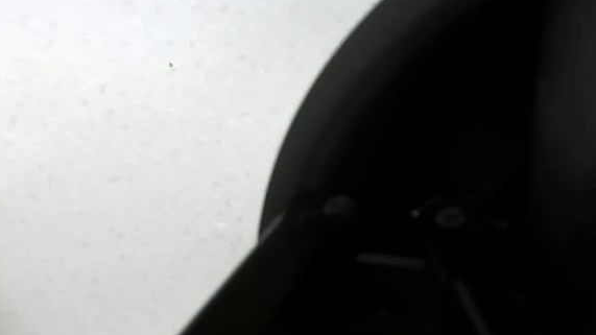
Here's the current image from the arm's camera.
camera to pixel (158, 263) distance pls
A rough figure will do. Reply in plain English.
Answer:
That's 46 centimeters.
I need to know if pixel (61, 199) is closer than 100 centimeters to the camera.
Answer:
yes
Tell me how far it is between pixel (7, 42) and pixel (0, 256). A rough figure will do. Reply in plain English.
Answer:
About 13 centimeters, straight-line.
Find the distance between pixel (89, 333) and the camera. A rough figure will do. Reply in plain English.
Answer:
The depth is 49 centimeters.
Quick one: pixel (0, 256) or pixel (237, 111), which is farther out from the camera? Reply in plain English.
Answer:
Pixel (0, 256) is the more distant one.
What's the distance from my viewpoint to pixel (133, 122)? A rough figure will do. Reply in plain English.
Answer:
The depth is 42 centimeters.
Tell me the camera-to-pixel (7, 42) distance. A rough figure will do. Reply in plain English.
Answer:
That's 42 centimeters.
